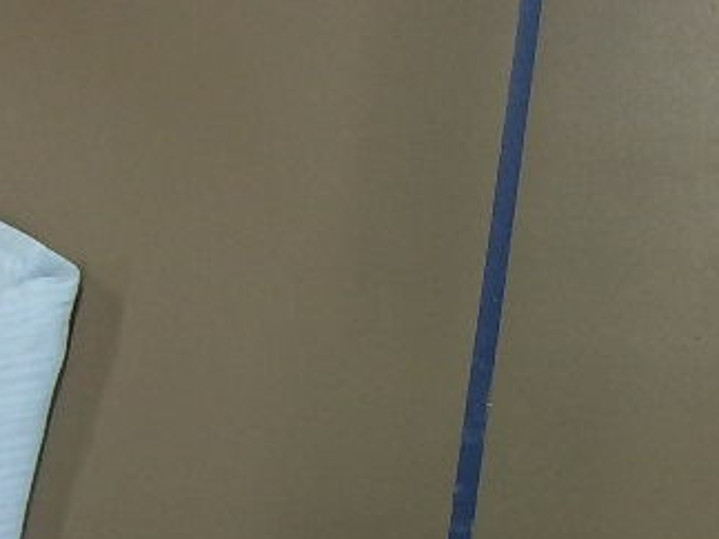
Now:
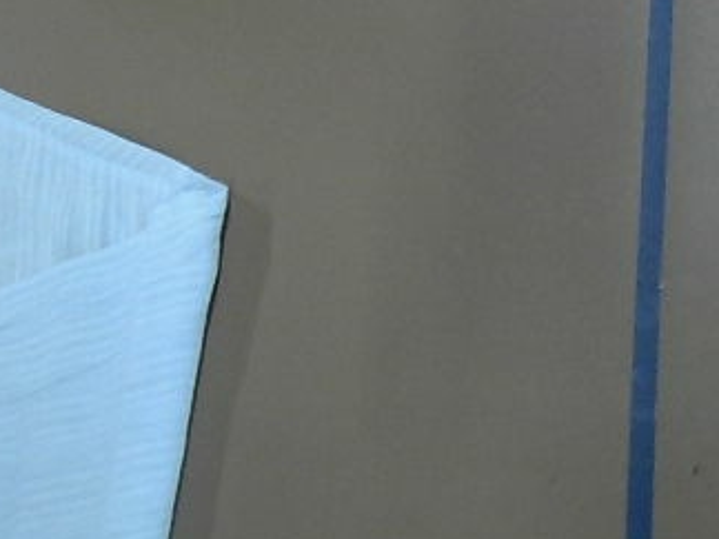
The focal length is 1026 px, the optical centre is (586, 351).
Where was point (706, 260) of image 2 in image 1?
[533, 384]
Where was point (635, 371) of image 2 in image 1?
[457, 486]
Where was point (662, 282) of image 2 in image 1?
[490, 402]
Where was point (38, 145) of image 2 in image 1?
out of view
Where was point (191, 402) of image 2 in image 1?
[31, 484]
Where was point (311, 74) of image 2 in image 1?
[170, 162]
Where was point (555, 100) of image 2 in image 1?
[405, 213]
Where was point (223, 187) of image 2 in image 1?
[75, 271]
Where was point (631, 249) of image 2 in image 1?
[464, 367]
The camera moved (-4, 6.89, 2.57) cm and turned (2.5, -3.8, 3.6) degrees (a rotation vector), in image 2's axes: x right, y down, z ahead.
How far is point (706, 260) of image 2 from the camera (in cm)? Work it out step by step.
Match in image 1: (533, 384)
Lens distortion: small
With the camera's turn undone = (533, 384) rotated by (-2.5, 3.8, -3.6) degrees = (605, 430)
Disparity in y = 430 - 260 = 170 px
Pixels from centre = 430 - 351 = 79 px
Depth = (focal length * move down - pixels from centre * move ahead) / disparity = (1026 * 6.89 - 79 * 2.57) / 170 = (7069.14 - 203.03) / 170 = 6866.11 / 170 = 40.4 cm
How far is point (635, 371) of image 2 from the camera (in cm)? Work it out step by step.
Match in image 1: (457, 486)
Lens distortion: small
With the camera's turn undone = (457, 486) rotated by (-2.5, 3.8, -3.6) degrees = (535, 537)
Disparity in y = 537 - 371 = 166 px
Pixels from centre = 537 - 351 = 186 px
Depth = (focal length * move down - pixels from centre * move ahead) / disparity = (1026 * 6.89 - 186 * 2.57) / 166 = (7069.14 - 478.02) / 166 = 6591.12 / 166 = 39.7 cm
